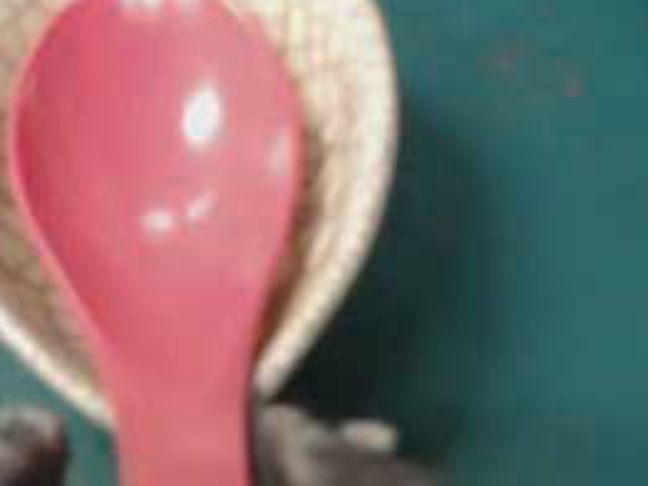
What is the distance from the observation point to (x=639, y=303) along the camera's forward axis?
22.4 cm

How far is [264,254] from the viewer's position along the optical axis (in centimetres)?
19.8

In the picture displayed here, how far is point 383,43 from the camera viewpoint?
0.211 meters

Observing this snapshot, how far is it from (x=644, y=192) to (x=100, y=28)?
81 mm

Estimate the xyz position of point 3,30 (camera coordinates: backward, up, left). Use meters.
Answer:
(-0.224, 0.029, 0.044)

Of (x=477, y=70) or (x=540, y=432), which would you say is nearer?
(x=540, y=432)

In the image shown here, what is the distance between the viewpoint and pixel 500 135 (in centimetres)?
24.4

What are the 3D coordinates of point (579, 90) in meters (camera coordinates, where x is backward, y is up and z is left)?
(-0.250, 0.023, -0.038)

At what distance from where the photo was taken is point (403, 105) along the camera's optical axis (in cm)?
24.8

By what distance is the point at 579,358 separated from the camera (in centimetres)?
21.9

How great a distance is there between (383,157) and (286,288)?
2.0cm

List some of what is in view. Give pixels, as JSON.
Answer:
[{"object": "glossy pink-red soup spoon", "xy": [160, 249]}]

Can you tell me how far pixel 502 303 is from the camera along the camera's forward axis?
224mm

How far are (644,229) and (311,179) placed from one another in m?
0.051

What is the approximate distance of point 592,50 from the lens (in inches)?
10.06

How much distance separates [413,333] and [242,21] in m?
0.048
